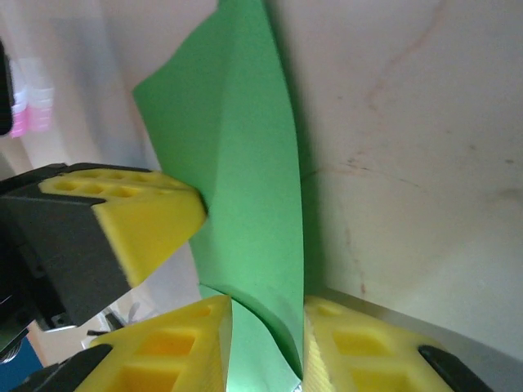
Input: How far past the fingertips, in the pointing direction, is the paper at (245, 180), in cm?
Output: 2.9 cm
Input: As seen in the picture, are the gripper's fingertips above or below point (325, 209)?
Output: Below
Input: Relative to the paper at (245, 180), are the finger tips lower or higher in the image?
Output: Lower
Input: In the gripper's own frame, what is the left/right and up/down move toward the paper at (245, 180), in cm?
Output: Left 0.6 cm and up 2.9 cm
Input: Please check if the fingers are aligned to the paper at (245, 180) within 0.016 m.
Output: No
